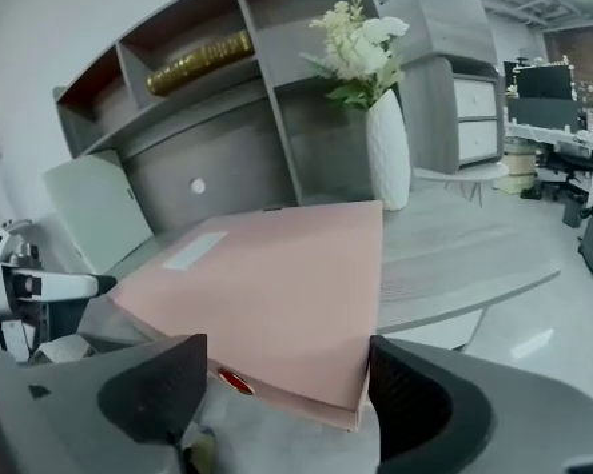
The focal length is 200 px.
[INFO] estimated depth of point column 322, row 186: 56.2 cm
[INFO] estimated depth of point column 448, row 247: 22.1 cm
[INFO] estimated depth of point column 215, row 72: 31.6 cm
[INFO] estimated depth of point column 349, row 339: 9.1 cm
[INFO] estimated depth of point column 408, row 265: 21.6 cm
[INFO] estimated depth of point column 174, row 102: 36.8 cm
